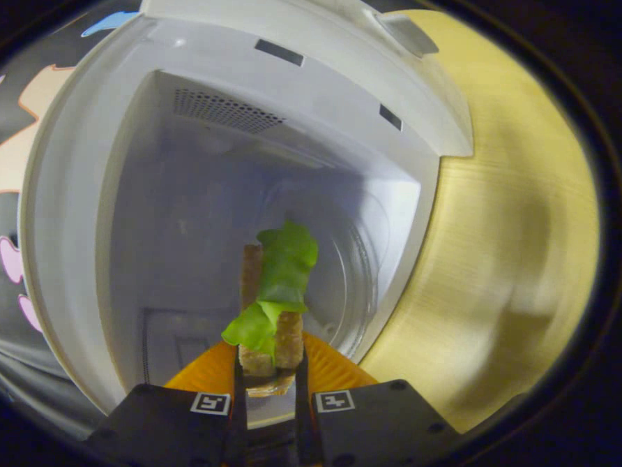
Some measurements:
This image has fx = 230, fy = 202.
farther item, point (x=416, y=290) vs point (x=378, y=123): point (x=416, y=290)
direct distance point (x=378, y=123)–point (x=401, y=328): 19.9 cm
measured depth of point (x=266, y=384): 8.7 cm
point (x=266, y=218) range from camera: 30.3 cm
